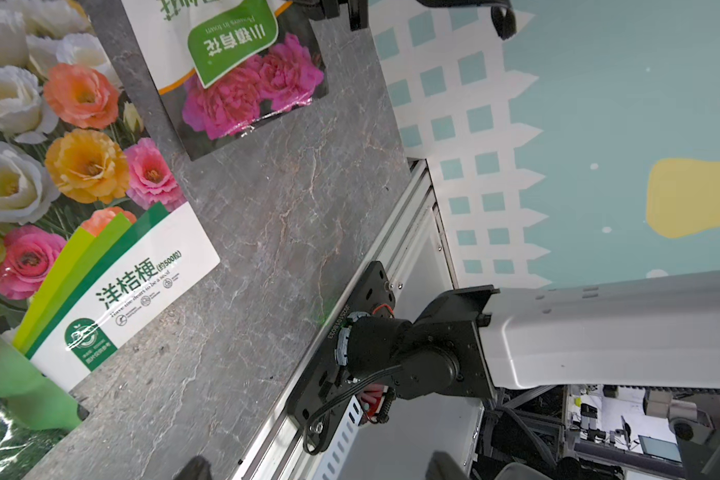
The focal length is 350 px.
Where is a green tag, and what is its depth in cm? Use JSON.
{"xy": [238, 32], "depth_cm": 23.0}
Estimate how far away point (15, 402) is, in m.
0.16
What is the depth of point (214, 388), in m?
0.25
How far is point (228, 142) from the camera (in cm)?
25.3
